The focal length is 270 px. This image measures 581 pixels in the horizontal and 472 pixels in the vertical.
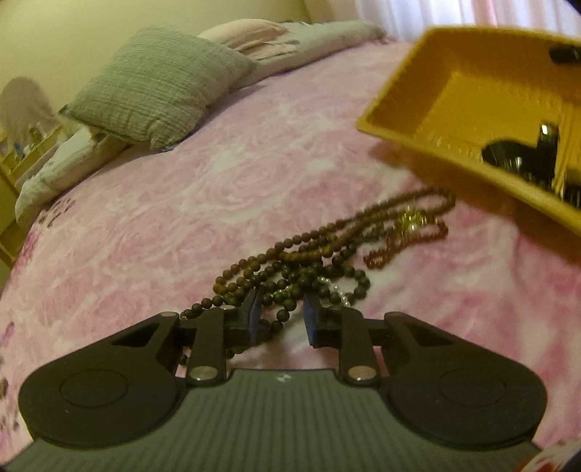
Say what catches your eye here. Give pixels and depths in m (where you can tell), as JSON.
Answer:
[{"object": "pink bedspread", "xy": [163, 203], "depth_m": 0.348}, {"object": "beaded necklaces", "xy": [319, 258]}]

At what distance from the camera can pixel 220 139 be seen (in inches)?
18.68

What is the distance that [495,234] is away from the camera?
14.9 cm

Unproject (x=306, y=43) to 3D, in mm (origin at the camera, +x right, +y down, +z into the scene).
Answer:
(80, -661, 791)

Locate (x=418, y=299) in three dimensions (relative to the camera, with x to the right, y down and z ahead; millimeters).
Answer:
(79, 41, 142)

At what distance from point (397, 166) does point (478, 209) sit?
10.3 centimetres

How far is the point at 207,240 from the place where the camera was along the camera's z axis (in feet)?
0.850

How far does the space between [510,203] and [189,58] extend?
69.8 centimetres

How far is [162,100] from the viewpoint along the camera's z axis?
0.517 meters

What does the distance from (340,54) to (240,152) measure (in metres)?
0.727

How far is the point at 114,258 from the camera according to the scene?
0.935 ft

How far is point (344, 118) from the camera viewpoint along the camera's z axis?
39.3 centimetres

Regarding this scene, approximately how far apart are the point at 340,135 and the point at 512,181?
0.249m

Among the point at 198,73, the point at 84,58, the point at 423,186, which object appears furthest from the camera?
the point at 84,58

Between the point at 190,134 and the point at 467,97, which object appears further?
the point at 190,134

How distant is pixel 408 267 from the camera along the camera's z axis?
163 mm

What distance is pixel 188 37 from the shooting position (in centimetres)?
57.8

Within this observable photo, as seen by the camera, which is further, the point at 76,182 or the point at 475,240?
the point at 76,182
